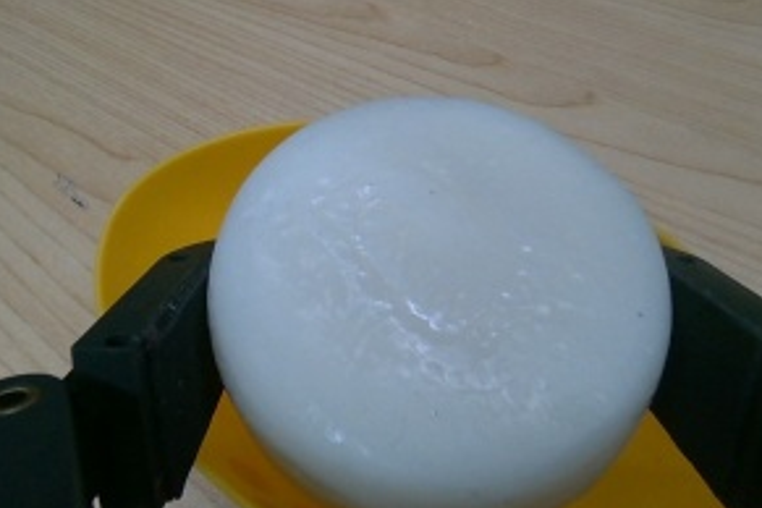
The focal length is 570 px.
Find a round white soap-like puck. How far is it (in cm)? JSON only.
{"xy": [441, 291], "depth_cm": 7.1}
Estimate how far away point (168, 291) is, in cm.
7.7
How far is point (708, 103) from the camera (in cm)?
17.7
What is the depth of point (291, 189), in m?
0.078
